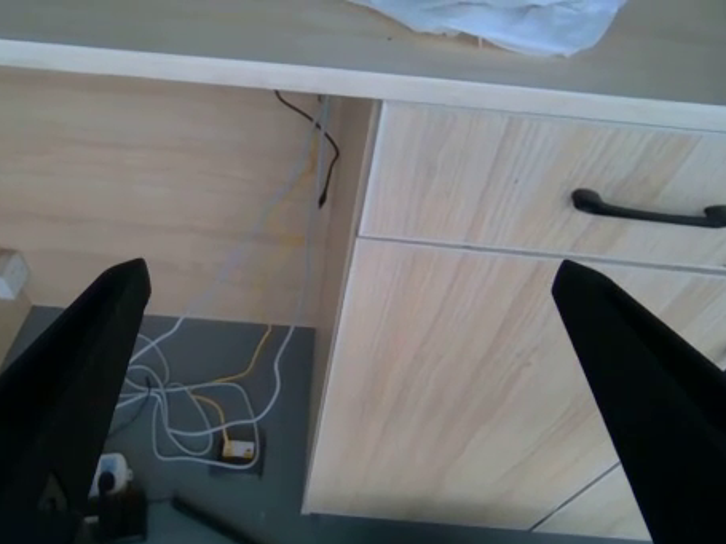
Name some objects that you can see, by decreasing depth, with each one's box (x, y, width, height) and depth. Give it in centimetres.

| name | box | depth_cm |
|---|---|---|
| black and white object | [211, 429, 54, 48] | 111.8 |
| white power strip | [89, 453, 45, 45] | 106.9 |

